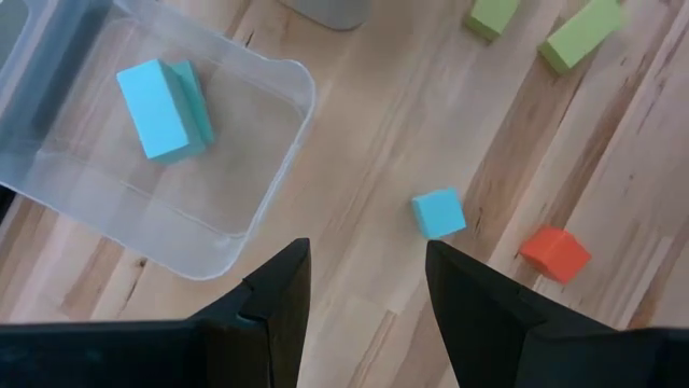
> Imagine showing someone this image flipped left-to-right; which object would they see farther right, the loose blue cube near x=438, y=211 or the red-orange cube near x=554, y=253?
a. the red-orange cube b. the loose blue cube
b
> Placing a thin print of this photo face up on a lightbox and looking down, which side would the red-orange cube near x=554, y=253 appear on: left or right?
a. left b. right
b
